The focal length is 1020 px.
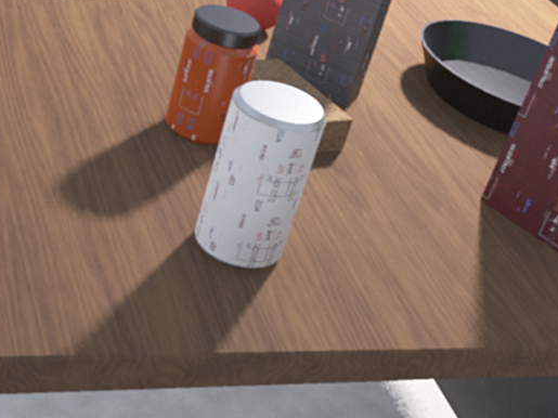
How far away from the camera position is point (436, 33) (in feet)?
3.894

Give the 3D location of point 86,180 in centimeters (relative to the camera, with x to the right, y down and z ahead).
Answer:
(-14.5, -2.2, 77.4)

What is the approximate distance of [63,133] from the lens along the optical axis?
2.702ft

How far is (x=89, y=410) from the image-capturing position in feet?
5.449

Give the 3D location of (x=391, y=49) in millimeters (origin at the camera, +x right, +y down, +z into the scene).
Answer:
(133, -189, 1199)

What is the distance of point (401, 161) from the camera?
3.119 ft

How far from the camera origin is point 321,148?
36.09 inches

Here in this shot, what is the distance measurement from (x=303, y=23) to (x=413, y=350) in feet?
1.360

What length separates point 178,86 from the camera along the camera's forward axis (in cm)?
85.3

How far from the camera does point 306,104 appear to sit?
70.1cm

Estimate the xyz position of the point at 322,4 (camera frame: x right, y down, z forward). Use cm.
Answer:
(4.2, -19.8, 98.6)

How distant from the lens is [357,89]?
1.030m

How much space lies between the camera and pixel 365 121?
1005 mm

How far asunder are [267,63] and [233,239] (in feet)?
0.997
